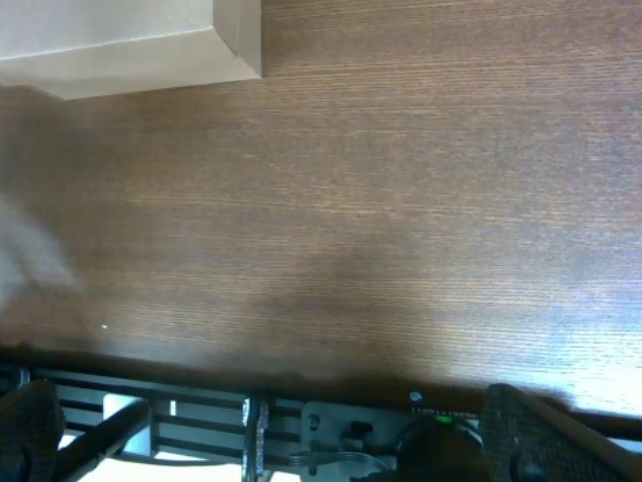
What's the depth to the spot at pixel (205,465)?
It's roughly 0.369 m from the lens.
What's the depth to the spot at pixel (45,302)?
It's roughly 0.395 m from the lens.
What's the depth to the spot at pixel (607,405)?
It's roughly 0.322 m from the lens.
What's the depth to the spot at pixel (280,213)?
It's roughly 0.354 m from the lens.
What's the depth to the spot at pixel (600,317)?
It's roughly 0.321 m from the lens.
What's the depth to the spot at pixel (426,315)?
It's roughly 0.339 m from the lens.
